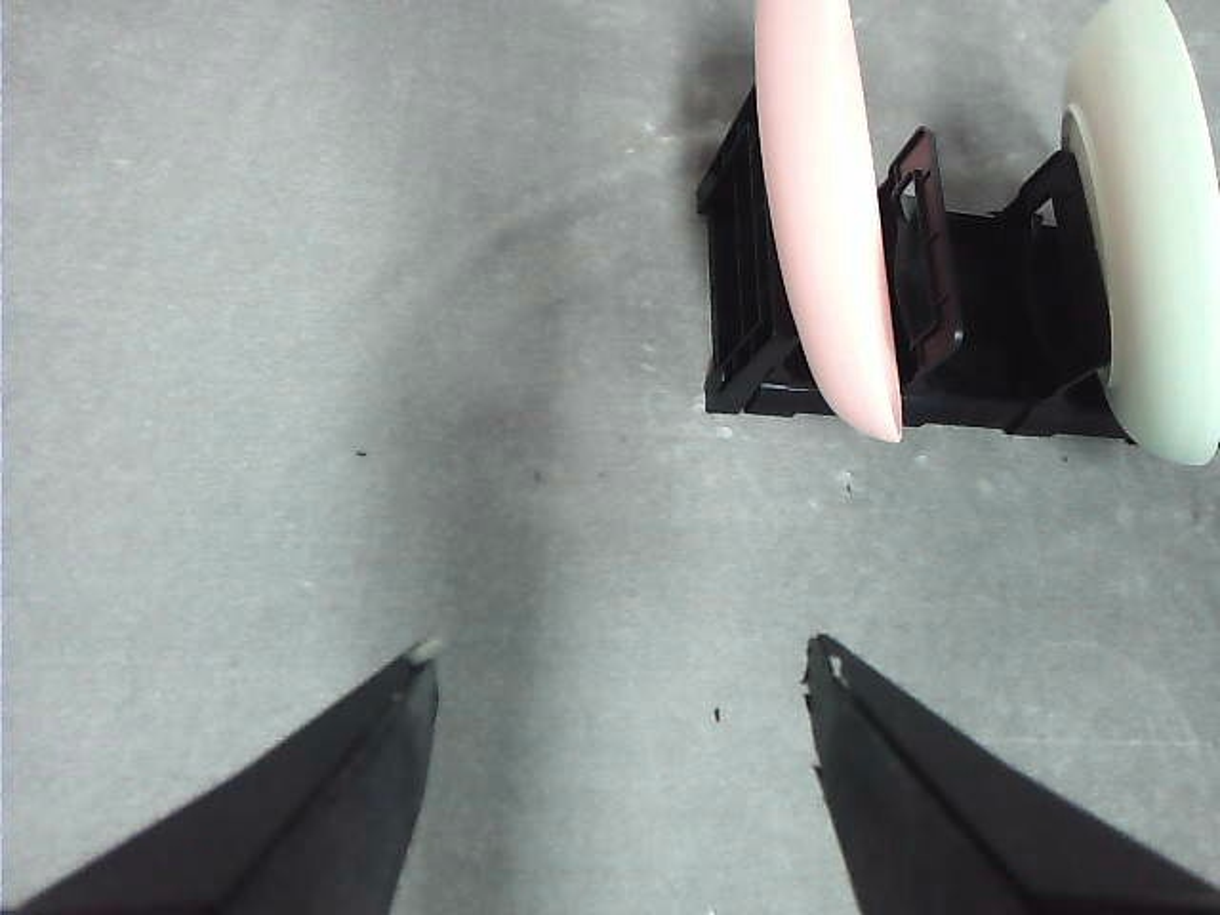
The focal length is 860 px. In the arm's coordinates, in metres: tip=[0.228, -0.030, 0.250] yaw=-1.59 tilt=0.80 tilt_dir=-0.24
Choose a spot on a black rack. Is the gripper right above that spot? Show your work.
Black rack: pixel (1001, 313)
Spot straight below the gripper: (498, 776)
Error right in the image ≈ 0.236 m
Error up in the image ≈ 0.219 m
Image right, in the arm's axes = (cos(yaw), sin(yaw)) = (cos(-1.59), sin(-1.59)) = (-0.019, -1.000)
Image up, in the arm's axes = (-sin(yaw), cos(yaw)) = (1.000, -0.019)
Move = error right × image right + error up × image up = 0.236 × (-0.019, -1.000) + 0.219 × (1.000, -0.019) = (0.215, -0.240) m
New position = tip + move = (0.228, -0.030) + (0.215, -0.240) = (0.443, -0.270) m
Length of the move = √(0.215² + (-0.240)²) = 0.322 m
Lined up (within 0.02 m)? 0.322 ≥ 0.02, so no
